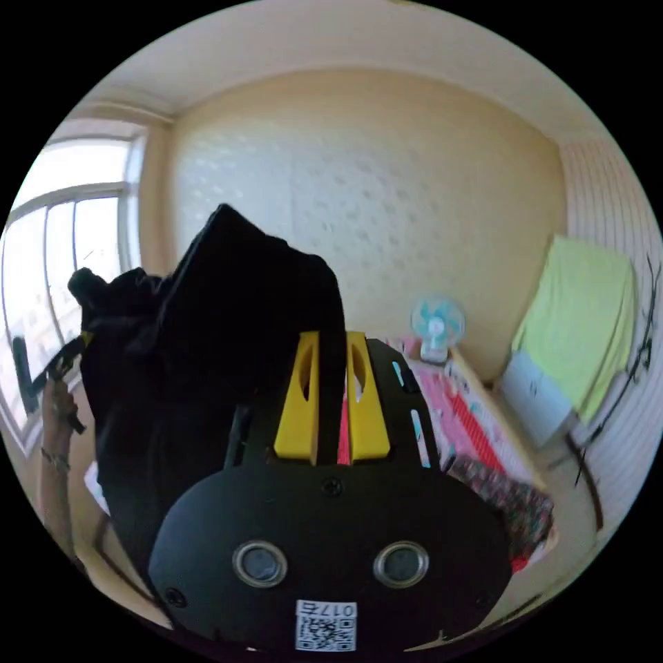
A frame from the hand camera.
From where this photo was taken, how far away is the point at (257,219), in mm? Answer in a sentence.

Seen from the camera, the point at (257,219) lies at a depth of 1077mm.

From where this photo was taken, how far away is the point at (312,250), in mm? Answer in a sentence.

Seen from the camera, the point at (312,250) lies at a depth of 1144mm.

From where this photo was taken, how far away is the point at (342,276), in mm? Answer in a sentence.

Seen from the camera, the point at (342,276) lies at a depth of 1197mm.

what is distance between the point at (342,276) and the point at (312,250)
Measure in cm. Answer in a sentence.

The distance from the point at (342,276) to the point at (312,250) is 25.2cm.

